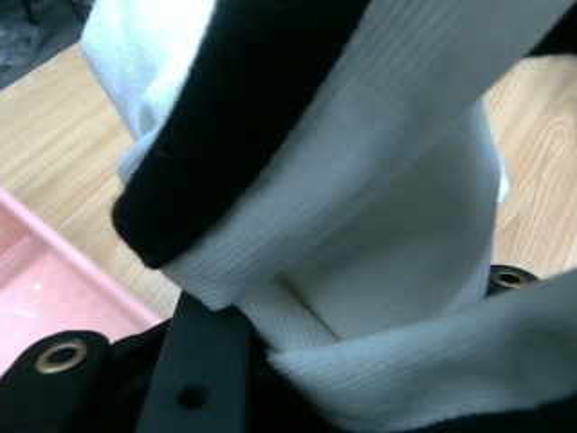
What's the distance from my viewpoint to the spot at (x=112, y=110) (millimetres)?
It's roughly 382 millimetres from the lens.

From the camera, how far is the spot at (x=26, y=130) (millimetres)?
I'd say 377 millimetres.

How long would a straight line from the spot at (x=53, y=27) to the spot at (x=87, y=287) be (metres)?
Just about 1.706 metres.

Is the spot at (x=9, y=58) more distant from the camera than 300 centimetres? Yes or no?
no

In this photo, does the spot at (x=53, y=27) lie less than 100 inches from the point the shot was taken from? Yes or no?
yes

